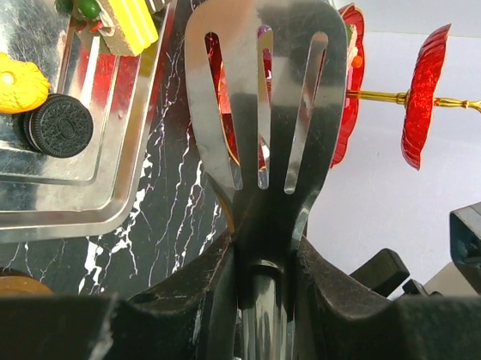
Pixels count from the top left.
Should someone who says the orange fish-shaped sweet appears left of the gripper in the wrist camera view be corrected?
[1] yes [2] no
2
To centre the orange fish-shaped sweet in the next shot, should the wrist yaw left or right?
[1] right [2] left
2
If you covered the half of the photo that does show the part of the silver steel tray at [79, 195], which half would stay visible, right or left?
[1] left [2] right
2
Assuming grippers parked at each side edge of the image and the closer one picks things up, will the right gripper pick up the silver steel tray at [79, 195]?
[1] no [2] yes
1
